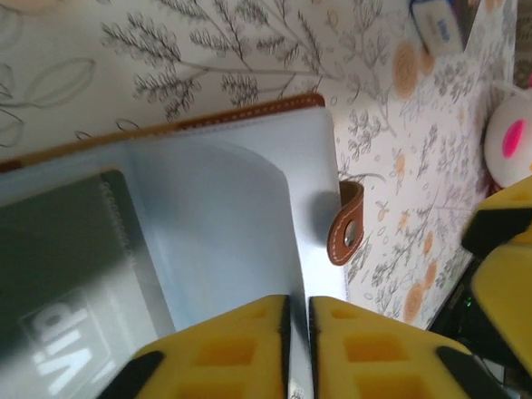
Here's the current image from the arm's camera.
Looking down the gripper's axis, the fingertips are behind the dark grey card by 0.6 cm.
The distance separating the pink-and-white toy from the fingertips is 36.7 cm.
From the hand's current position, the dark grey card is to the left.
